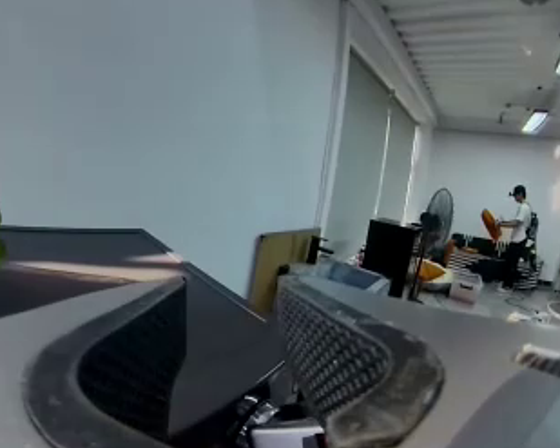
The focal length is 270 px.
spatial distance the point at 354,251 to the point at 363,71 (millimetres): 2002
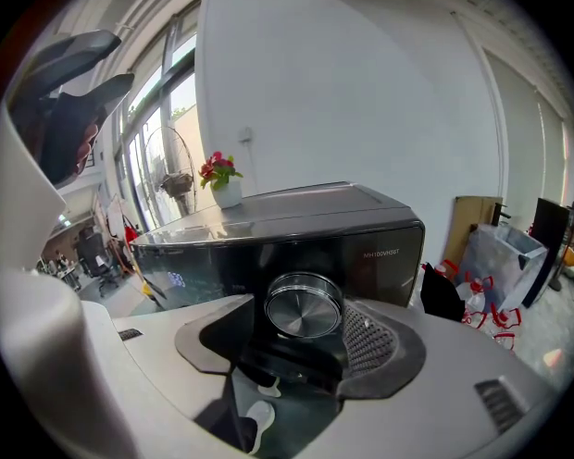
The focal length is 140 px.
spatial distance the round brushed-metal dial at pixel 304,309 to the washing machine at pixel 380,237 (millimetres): 75
